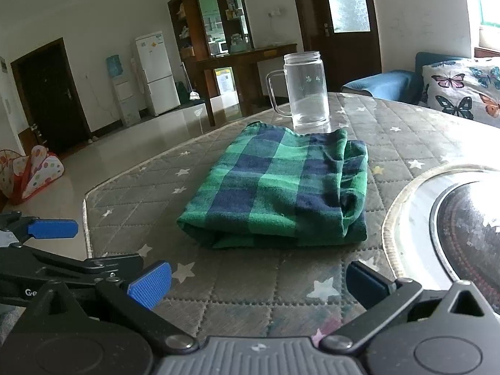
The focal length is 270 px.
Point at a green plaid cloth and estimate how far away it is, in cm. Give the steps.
Pixel: (279, 187)
Opposite edges: (201, 184), (366, 184)
Size in pixels = 366 - 201 = 165 px
Actual size ~ 17.5 cm
Depth = focal length * actual size / size in pixels = 270 * 17.5 / 165 = 28.6 cm
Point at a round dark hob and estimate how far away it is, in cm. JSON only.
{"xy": [487, 232], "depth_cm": 20.2}
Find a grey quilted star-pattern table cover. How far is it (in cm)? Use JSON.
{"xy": [245, 291], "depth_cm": 21.5}
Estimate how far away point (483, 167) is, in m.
0.30
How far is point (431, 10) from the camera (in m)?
1.25
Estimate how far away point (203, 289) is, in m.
0.23
